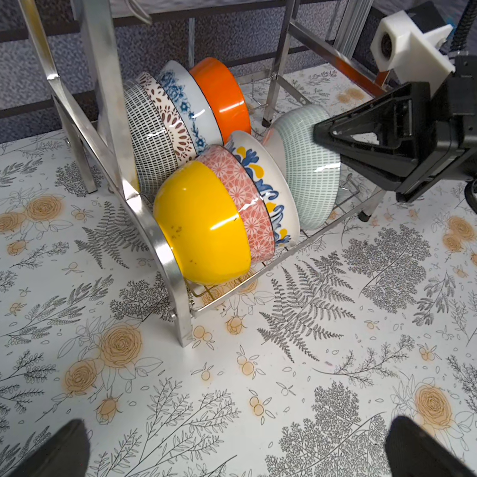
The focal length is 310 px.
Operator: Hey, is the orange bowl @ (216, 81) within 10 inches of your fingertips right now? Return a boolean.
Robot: false
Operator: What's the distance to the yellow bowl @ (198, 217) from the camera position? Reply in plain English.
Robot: It's about 9.4 inches away.
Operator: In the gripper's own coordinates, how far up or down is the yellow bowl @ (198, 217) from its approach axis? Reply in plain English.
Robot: Just 0.2 inches up.
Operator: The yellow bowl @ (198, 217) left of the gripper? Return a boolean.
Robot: true
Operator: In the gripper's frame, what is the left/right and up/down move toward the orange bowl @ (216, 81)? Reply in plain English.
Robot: The gripper should go 0.7 inches left and 3.8 inches up.
